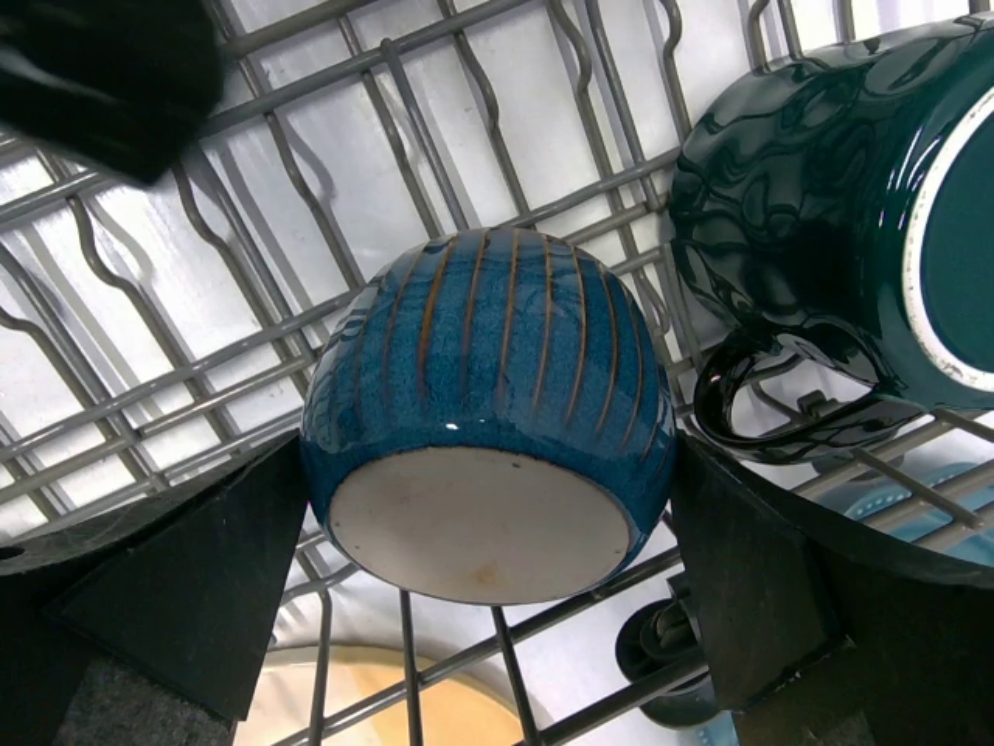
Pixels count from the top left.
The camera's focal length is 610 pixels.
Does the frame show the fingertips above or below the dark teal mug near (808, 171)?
Below
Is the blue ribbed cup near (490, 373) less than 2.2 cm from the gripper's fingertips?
No
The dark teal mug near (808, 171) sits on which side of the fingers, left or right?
right
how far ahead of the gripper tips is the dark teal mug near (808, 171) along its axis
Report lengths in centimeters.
4.2
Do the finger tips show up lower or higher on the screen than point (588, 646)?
Higher
